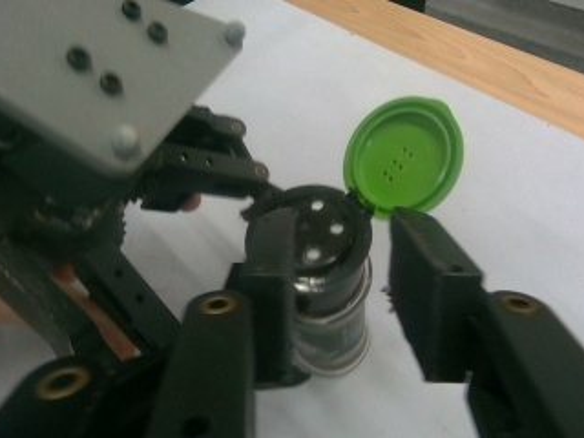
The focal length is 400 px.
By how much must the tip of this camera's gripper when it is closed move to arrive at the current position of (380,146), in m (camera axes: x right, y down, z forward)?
(0.016, -0.030, 0.019)

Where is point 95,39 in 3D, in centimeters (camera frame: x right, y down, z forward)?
(-3.4, -3.2, 7.1)

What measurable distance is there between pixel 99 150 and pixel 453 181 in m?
0.098

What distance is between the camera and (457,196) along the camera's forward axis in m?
0.249

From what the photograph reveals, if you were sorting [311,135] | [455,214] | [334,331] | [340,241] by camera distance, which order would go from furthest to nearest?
[311,135], [455,214], [334,331], [340,241]

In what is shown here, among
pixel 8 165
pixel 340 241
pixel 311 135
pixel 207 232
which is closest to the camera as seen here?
pixel 8 165

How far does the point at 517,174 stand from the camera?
0.823ft

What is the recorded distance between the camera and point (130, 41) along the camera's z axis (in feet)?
0.245

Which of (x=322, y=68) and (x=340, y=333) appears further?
(x=322, y=68)

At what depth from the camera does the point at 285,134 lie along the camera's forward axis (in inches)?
12.04

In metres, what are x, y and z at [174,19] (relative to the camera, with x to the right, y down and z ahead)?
(-0.024, -0.041, 0.083)

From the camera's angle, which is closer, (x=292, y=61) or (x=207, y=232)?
(x=207, y=232)

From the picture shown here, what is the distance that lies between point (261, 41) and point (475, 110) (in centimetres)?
21.3

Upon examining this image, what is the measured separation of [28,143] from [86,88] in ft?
0.093

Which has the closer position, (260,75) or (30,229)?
(30,229)

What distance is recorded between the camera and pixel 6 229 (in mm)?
89

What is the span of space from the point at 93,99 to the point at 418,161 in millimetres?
93

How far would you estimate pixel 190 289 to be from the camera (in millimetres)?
239

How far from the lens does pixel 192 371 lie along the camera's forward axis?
6.3 cm

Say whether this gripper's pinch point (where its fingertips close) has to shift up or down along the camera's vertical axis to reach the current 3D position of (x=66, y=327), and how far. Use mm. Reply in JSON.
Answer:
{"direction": "down", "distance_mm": 17}

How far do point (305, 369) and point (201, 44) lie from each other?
6.31 inches

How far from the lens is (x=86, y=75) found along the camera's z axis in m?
0.068

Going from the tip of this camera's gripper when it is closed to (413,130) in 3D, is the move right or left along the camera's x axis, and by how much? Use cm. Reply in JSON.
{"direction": "right", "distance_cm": 2.6}

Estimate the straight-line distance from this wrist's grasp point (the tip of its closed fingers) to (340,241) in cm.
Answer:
0.9

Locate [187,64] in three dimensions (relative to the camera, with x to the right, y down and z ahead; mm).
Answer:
(-21, -32, 82)

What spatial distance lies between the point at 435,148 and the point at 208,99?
0.864 feet

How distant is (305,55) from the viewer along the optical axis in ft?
1.189
